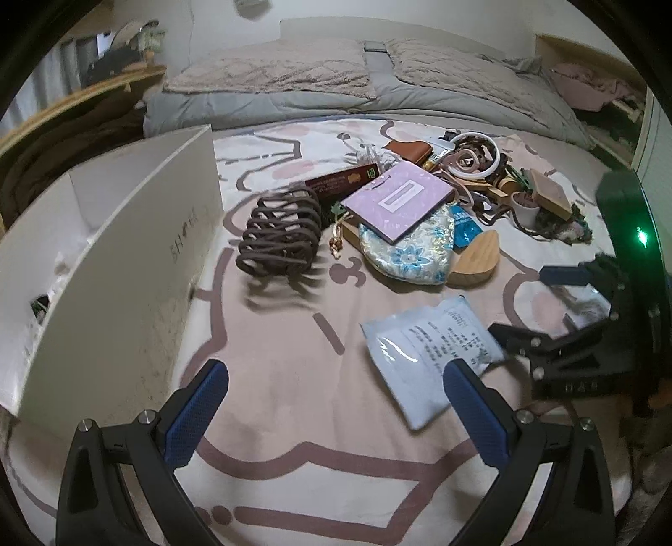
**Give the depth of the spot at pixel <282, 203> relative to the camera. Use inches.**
9.3 in

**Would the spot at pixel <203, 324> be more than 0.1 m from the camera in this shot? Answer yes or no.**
Yes

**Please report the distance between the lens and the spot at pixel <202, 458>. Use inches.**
4.4 in

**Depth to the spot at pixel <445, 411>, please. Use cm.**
13.0 cm

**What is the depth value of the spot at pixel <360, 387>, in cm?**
14.7 cm

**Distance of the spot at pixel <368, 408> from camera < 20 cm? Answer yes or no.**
Yes

